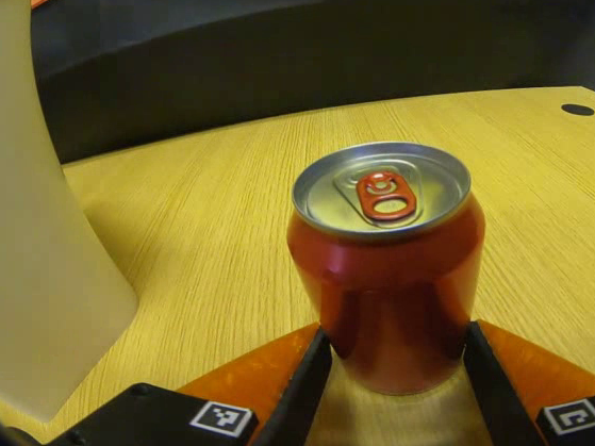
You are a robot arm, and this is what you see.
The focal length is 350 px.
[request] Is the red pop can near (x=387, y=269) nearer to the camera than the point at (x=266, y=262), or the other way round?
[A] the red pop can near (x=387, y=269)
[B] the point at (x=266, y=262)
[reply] [A]
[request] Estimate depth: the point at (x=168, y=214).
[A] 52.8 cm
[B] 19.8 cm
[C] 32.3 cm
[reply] [C]
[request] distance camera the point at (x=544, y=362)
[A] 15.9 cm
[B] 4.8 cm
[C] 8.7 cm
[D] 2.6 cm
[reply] [C]
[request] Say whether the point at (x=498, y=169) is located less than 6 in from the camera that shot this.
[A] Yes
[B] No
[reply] [B]
